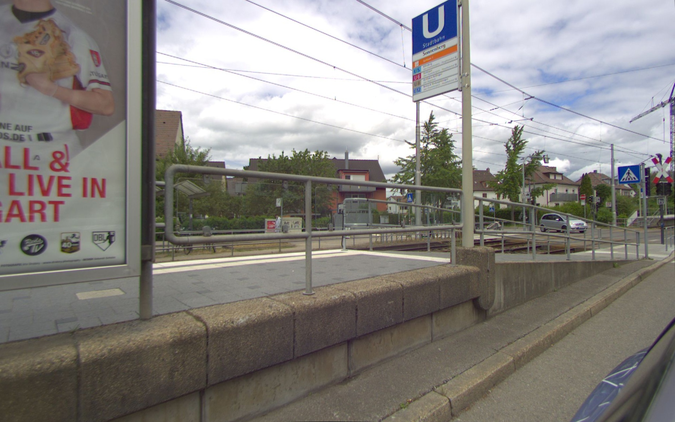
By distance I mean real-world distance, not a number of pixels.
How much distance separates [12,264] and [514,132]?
51.6m

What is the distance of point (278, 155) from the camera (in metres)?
35.6

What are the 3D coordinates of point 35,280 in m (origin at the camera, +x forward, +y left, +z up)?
(8.26, 7.04, -1.66)

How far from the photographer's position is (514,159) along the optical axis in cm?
4561

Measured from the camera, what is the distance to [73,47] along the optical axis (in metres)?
1.76

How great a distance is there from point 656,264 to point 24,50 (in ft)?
43.0

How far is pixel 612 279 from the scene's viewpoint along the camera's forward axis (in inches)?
276

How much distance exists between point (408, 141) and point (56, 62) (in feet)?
126

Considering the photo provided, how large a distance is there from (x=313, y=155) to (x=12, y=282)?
28515mm

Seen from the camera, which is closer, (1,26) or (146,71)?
(1,26)

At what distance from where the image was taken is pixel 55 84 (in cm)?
170

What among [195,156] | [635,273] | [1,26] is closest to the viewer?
[1,26]

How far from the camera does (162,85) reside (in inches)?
76.6

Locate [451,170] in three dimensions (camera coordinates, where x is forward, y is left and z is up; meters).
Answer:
(37.42, -12.69, 3.78)

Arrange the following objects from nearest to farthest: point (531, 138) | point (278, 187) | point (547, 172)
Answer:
point (278, 187)
point (531, 138)
point (547, 172)

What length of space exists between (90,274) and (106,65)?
9062mm

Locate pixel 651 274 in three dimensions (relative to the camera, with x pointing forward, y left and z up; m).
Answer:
(8.44, -7.70, -1.57)

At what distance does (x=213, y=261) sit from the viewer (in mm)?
11153

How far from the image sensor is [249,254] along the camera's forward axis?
12564mm

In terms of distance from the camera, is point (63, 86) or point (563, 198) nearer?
point (63, 86)

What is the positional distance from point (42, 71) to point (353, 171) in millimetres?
46964

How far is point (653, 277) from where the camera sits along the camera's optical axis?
800 centimetres

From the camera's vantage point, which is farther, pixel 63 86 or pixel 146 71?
pixel 146 71
